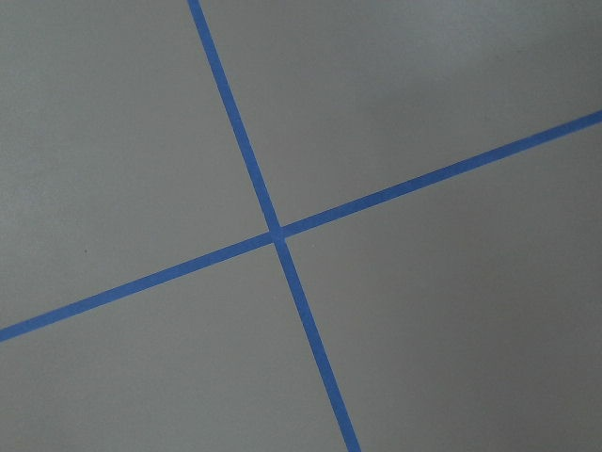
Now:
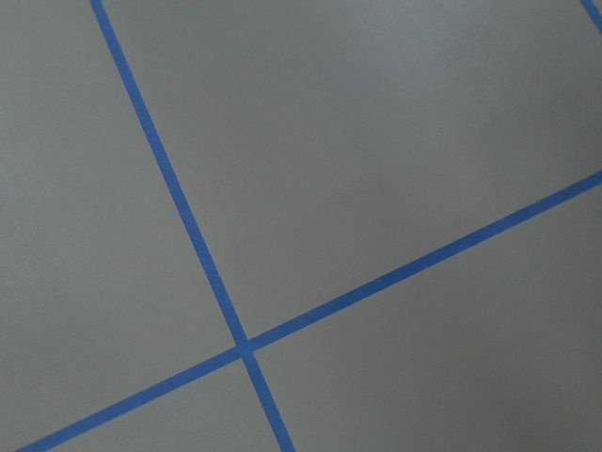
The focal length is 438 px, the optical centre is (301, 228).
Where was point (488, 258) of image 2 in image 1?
[513, 172]
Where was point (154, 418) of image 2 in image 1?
[189, 289]
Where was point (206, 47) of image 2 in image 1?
out of view
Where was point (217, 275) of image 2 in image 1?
[257, 166]
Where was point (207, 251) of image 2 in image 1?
[248, 144]
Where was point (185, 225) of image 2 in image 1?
[230, 118]
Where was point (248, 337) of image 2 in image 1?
[281, 225]
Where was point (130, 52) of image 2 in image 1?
out of view
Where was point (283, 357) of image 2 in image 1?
[312, 245]
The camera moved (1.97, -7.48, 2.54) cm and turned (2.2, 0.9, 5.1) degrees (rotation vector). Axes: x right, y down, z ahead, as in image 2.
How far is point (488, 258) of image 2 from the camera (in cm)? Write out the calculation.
Match in image 1: (513, 172)
Lens distortion: small
With the camera's turn undone = (513, 172) rotated by (-2.2, -0.9, -5.1) degrees = (499, 171)
Parallax in y = 171 − 258 = -87 px
Pixels from centre = 171 − 228 = -57 px
Depth = (focal length × move down − pixels from centre × move ahead) ÷ parallax = (438 × (-7.48) − (-57) × 2.54) ÷ (-87) = (-3276.24 − (-144.78)) ÷ (-87) = -3131.46 ÷ (-87) = 36.0 cm
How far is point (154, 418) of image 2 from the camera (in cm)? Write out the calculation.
Match in image 1: (189, 289)
Lens distortion: small
With the camera's turn undone = (189, 289) rotated by (-2.2, -0.9, -5.1) degrees = (188, 317)
Parallax in y = 317 − 418 = -101 px
Pixels from centre = 317 − 228 = 89 px
Depth = (focal length × move down − pixels from centre × move ahead) ÷ parallax = (438 × (-7.48) − 89 × 2.54) ÷ (-101) = (-3276.24 − 226.06) ÷ (-101) = -3502.3 ÷ (-101) = 34.7 cm
